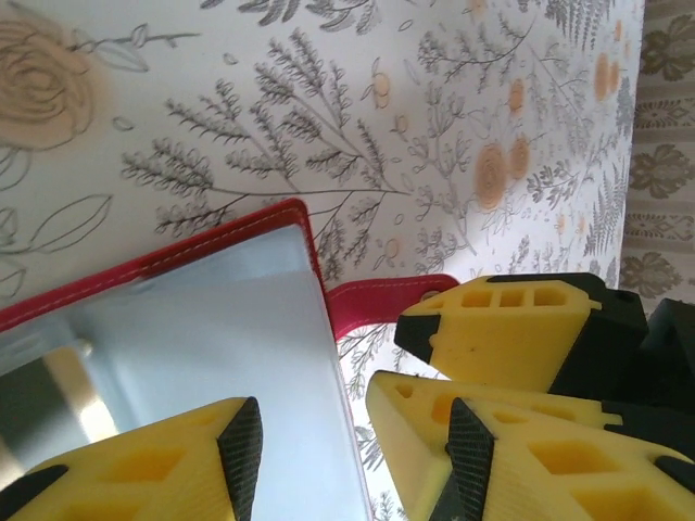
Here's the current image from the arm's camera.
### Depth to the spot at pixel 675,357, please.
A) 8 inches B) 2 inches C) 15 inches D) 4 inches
D

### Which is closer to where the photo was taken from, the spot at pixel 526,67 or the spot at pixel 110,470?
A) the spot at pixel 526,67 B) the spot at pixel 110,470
B

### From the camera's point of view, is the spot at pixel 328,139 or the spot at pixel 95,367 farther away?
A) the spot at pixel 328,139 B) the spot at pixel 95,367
A

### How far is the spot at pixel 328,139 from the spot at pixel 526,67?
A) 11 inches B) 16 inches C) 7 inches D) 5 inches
C

